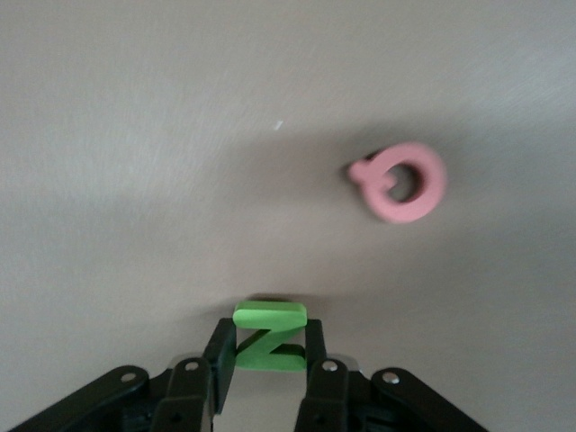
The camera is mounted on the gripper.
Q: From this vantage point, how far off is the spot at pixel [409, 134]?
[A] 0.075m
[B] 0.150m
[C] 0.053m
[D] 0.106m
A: B
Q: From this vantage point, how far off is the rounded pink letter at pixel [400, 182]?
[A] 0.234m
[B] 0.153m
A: B
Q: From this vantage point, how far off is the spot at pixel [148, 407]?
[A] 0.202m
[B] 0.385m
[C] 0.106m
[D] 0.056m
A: C
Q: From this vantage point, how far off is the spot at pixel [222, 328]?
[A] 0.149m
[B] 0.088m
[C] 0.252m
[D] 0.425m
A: A
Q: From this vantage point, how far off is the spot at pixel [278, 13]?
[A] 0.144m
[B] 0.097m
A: A
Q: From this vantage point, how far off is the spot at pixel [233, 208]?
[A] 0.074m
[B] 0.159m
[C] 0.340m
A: B
